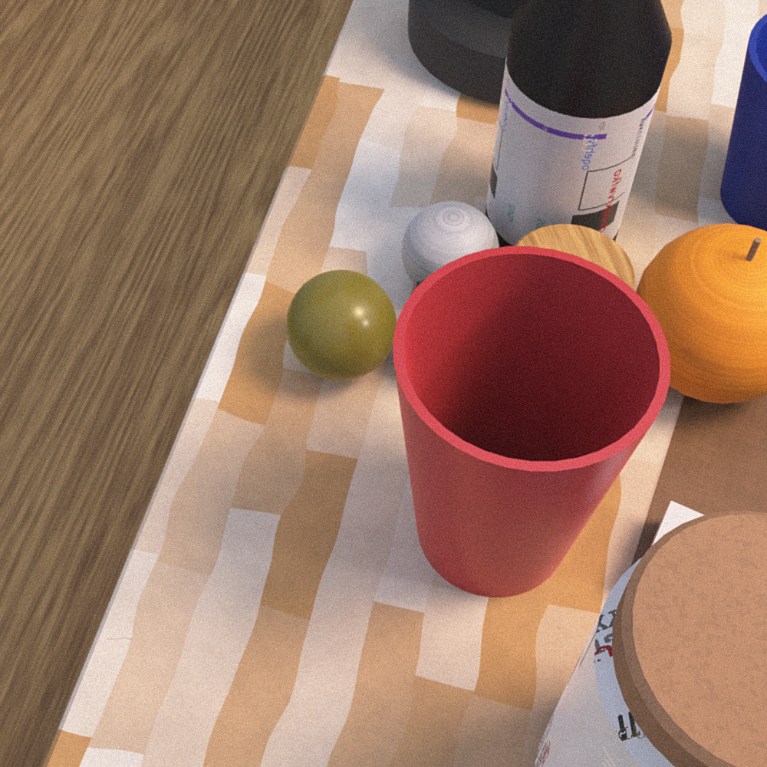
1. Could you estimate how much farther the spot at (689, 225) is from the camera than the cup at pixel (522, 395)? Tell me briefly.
by 10.7 cm
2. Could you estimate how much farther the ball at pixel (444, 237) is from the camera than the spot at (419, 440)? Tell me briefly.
by 11.9 cm
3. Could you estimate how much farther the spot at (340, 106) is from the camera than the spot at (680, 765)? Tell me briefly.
by 29.2 cm
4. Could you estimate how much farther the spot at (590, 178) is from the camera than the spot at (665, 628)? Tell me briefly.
by 17.6 cm
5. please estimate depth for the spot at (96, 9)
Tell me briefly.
I'd say 168.0 cm.
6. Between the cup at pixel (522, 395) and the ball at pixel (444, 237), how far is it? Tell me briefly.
8.3 cm or so.
